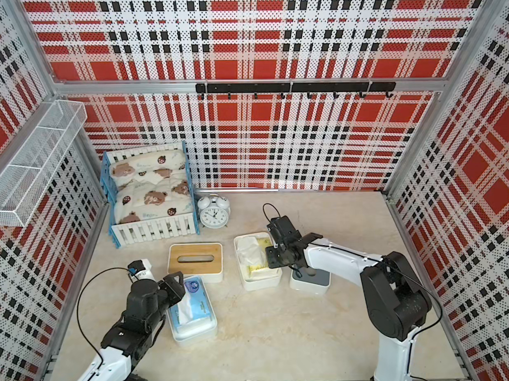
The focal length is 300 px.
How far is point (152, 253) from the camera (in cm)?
107.2
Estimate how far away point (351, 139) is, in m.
1.10
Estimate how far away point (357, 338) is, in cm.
86.8
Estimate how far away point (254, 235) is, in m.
1.02
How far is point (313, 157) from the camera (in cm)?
117.3
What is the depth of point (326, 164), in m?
1.19
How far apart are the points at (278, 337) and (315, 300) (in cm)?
16.8
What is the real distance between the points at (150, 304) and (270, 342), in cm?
39.1
